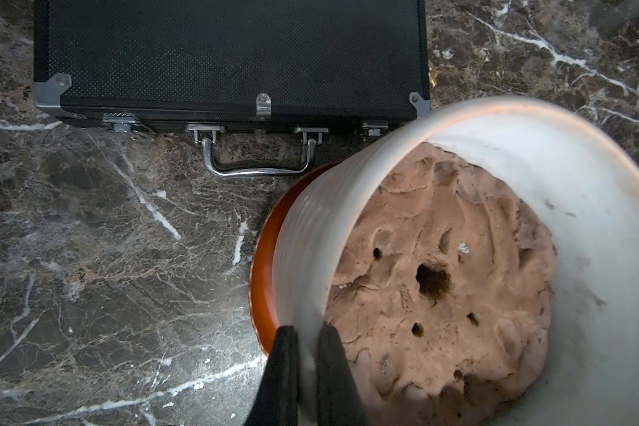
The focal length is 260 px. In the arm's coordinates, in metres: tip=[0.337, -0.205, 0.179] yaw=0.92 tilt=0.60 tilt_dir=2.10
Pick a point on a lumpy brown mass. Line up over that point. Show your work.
Lumpy brown mass: pixel (439, 302)
Spot straight below the gripper: (307, 337)
Gap right in the image ≈ 0.075 m
Gap up in the image ≈ -0.001 m
Image right, in the arm's axes = (cos(yaw), sin(yaw)) = (cos(0.92), sin(0.92)) = (0.606, 0.796)
Image up, in the arm's axes = (-sin(yaw), cos(yaw)) = (-0.796, 0.606)
Move = gap right × image right + gap up × image up = 0.075 × (0.606, 0.796) + (-0.001) × (-0.796, 0.606) = (0.046, 0.059) m
New position = tip + move = (0.337, -0.205) + (0.046, 0.059) = (0.383, -0.146) m
Length of the move = √(0.046² + 0.059²) = 0.075 m
Lined up before the move (within 0.02 m)? 0.075 ≥ 0.02, so no
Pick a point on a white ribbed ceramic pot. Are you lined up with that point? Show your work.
White ribbed ceramic pot: pixel (612, 382)
Spot straight below the gripper: (307, 337)
Gap right in the image ≈ 0.152 m
Gap up in the image ≈ -0.035 m
Image right, in the arm's axes = (cos(yaw), sin(yaw)) = (cos(0.92), sin(0.92)) = (0.606, 0.796)
Image up, in the arm's axes = (-sin(yaw), cos(yaw)) = (-0.796, 0.606)
Move = gap right × image right + gap up × image up = 0.152 × (0.606, 0.796) + (-0.035) × (-0.796, 0.606) = (0.120, 0.100) m
New position = tip + move = (0.337, -0.205) + (0.120, 0.100) = (0.457, -0.105) m
Length of the move = √(0.120² + 0.100²) = 0.156 m
Lined up (within 0.02 m)? 0.156 ≥ 0.02, so no
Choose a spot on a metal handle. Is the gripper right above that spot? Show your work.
Metal handle: pixel (310, 143)
Spot straight below the gripper: (307, 337)
Gap right in the image ≈ 0.042 m
Gap up in the image ≈ 0.107 m
Image right, in the arm's axes = (cos(yaw), sin(yaw)) = (cos(0.92), sin(0.92)) = (0.606, 0.796)
Image up, in the arm's axes = (-sin(yaw), cos(yaw)) = (-0.796, 0.606)
Move = gap right × image right + gap up × image up = 0.042 × (0.606, 0.796) + 0.107 × (-0.796, 0.606) = (-0.060, 0.098) m
New position = tip + move = (0.337, -0.205) + (-0.060, 0.098) = (0.277, -0.107) m
Length of the move = √((-0.060)² + 0.098²) = 0.115 m
Lined up (within 0.02 m)? 0.115 ≥ 0.02, so no
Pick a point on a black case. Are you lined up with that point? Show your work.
Black case: pixel (165, 44)
Spot straight below the gripper: (307, 337)
Gap right in the image ≈ -0.077 m
Gap up in the image ≈ 0.156 m
Image right, in the arm's axes = (cos(yaw), sin(yaw)) = (cos(0.92), sin(0.92)) = (0.606, 0.796)
Image up, in the arm's axes = (-sin(yaw), cos(yaw)) = (-0.796, 0.606)
Move = gap right × image right + gap up × image up = -0.077 × (0.606, 0.796) + 0.156 × (-0.796, 0.606) = (-0.171, 0.033) m
New position = tip + move = (0.337, -0.205) + (-0.171, 0.033) = (0.166, -0.172) m
Length of the move = √((-0.171)² + 0.033²) = 0.174 m
Lined up (within 0.02 m)? 0.174 ≥ 0.02, so no
